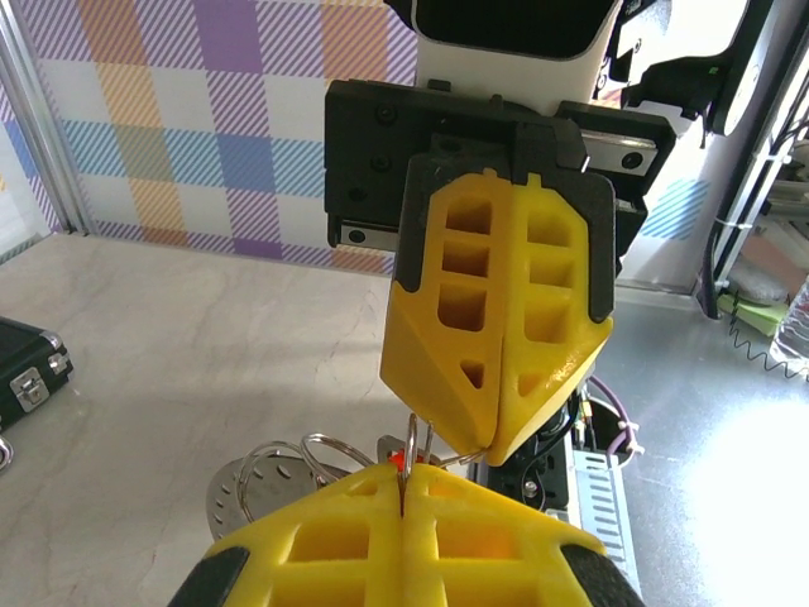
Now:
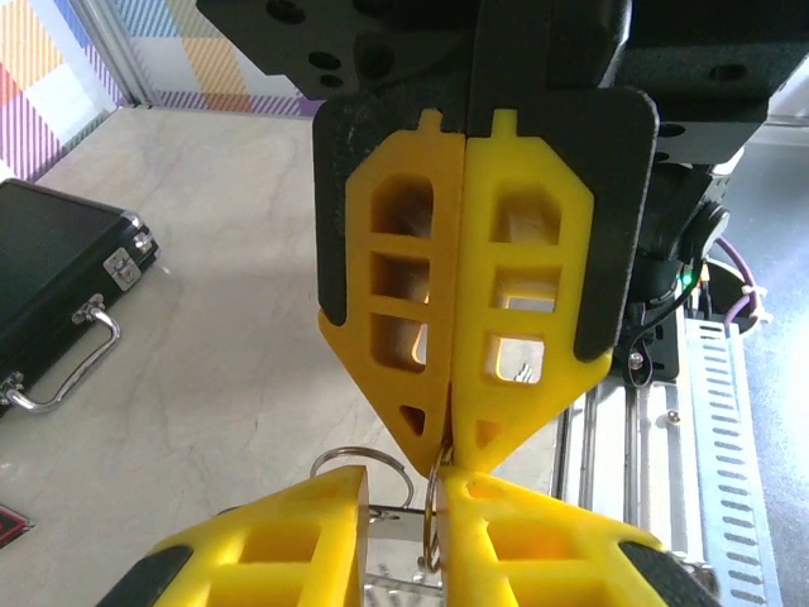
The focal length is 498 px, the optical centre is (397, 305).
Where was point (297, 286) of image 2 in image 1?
[214, 413]
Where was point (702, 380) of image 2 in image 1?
[589, 506]
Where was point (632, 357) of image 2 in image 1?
[527, 485]
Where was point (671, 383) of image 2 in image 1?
[563, 511]
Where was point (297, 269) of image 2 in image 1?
[216, 396]
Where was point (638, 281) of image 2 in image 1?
hidden
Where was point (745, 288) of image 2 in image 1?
[621, 424]
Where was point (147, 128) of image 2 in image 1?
[79, 254]
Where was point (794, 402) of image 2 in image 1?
[666, 528]
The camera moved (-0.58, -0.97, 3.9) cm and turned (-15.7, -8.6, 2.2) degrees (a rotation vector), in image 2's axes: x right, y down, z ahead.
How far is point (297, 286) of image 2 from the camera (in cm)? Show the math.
In image 1: (214, 413)
Lens distortion: small
With the camera's turn undone = (214, 413) rotated by (15.7, 8.6, -2.2) degrees = (300, 278)
Shift in y = 278 − 286 = -8 px, too small to triangulate
Depth by eye ≈ 50.2 cm
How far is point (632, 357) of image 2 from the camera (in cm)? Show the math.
In image 1: (527, 485)
Lens distortion: small
With the camera's turn undone = (527, 485) rotated by (15.7, 8.6, -2.2) degrees = (605, 340)
Shift in x = 605 − 632 = -27 px
Pixels from centre = 605 − 397 = 208 px
Depth = (focal length × move right − pixels from centre × move ahead) ÷ shift = (498 × (-0.58) − 208 × 3.9) ÷ (-27) = (-288.84 − 811.2) ÷ (-27) = -1100.04 ÷ (-27) = 40.7 cm
